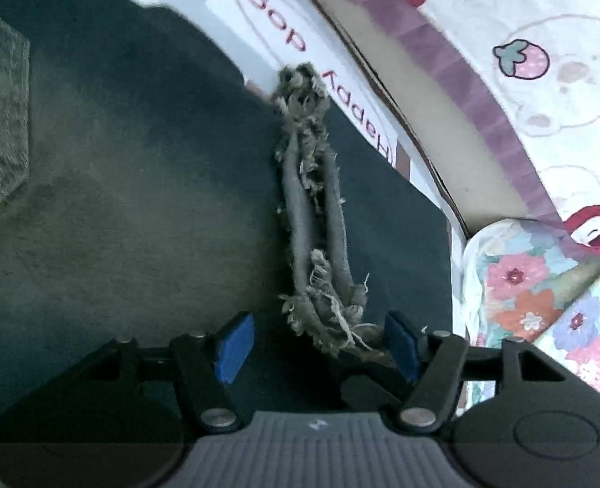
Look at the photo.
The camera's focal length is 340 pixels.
depth of the surface at column 235, row 297
(a) 7 inches (b) 12 inches
-> a
Is the surface at column 525, row 248 farther from the camera than the surface at column 211, row 24, or is it the other way around?
(a) the surface at column 211, row 24 (b) the surface at column 525, row 248
-> b
camera to the surface at column 543, row 210 longer than camera to the surface at column 496, row 64?
(a) Yes (b) No
-> a
Depth estimate for the surface at column 445, row 142, please.
(a) 12 inches (b) 17 inches
-> b
depth from camera for the surface at column 280, row 33
(a) 22 inches (b) 15 inches (c) 11 inches (d) 32 inches
-> c
